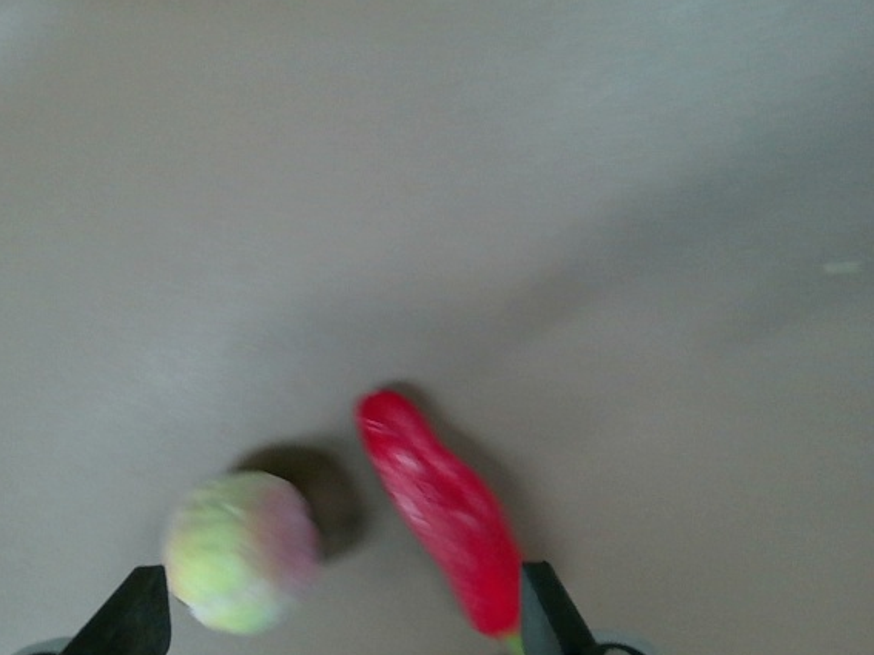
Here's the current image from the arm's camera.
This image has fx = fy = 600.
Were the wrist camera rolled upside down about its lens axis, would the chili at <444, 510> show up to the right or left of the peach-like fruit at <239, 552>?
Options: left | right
left
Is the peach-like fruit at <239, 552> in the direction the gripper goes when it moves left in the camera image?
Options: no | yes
yes
